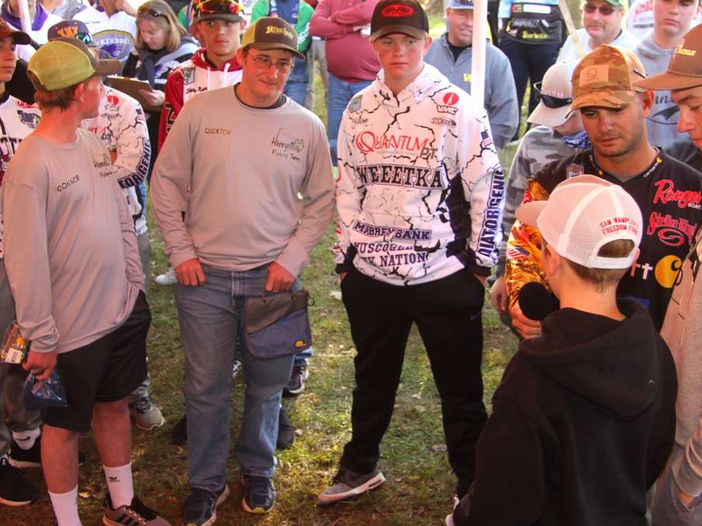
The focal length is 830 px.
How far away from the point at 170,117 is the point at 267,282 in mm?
1484

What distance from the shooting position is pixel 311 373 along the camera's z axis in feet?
17.9

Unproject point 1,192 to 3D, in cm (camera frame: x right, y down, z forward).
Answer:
(-134, -27, 324)

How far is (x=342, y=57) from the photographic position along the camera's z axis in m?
8.33

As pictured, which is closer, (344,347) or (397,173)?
(397,173)

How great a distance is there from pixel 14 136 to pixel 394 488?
2.50 m

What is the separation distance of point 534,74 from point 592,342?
27.8 feet

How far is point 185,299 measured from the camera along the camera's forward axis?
151 inches

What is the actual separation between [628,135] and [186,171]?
1937 mm

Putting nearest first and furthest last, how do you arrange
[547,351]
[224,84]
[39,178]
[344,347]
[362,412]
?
[547,351]
[39,178]
[362,412]
[224,84]
[344,347]

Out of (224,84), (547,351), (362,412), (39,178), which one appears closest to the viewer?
(547,351)

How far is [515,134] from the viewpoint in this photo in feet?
20.5

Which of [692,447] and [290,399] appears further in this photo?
[290,399]

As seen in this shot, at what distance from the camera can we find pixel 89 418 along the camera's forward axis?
3.53 m

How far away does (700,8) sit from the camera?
206 inches

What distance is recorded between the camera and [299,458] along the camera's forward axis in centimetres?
453

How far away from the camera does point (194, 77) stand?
4.79m

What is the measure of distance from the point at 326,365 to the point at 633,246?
3.57m

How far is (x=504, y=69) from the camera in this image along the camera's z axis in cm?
608

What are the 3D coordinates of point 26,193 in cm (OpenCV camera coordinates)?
(-121, -26, 315)

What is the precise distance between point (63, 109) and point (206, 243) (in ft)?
2.80

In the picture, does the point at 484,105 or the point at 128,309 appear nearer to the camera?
the point at 128,309

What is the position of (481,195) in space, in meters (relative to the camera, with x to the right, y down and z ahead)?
(0.57, -0.29, 3.58)
